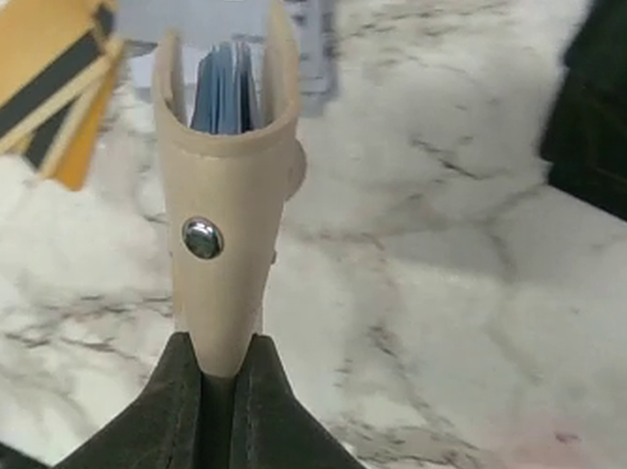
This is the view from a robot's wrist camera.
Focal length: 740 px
Operator: Find which of the surface at (246, 376) and the surface at (438, 175) lies farther from the camera.
Robot: surface at (438, 175)
Operator: Checking: how far is the surface at (8, 271) from my camera right now? (in millimeters) Just the number.
Robot: 362
Operator: what is distance of the surface at (111, 201) to the camera
(in millimeters) Just the number.
Robot: 321
